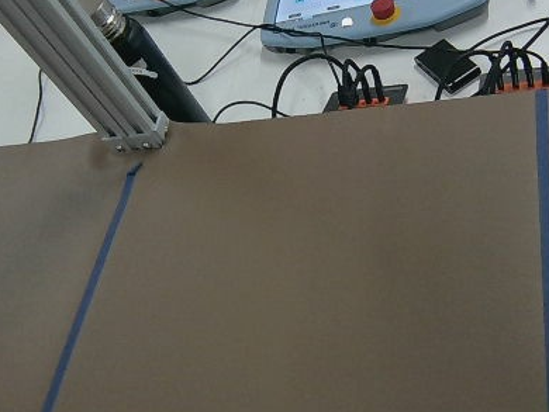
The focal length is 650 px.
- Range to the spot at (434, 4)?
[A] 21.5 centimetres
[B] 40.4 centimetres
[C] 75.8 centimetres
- C
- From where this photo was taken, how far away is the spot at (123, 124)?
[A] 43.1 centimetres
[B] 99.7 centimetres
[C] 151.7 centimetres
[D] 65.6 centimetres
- D
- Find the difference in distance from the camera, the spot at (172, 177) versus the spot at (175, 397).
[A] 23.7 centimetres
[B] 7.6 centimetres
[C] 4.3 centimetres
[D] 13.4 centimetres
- D
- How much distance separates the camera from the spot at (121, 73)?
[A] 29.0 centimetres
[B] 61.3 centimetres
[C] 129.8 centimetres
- B
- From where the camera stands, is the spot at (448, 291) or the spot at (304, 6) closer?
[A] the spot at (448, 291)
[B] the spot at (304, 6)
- A
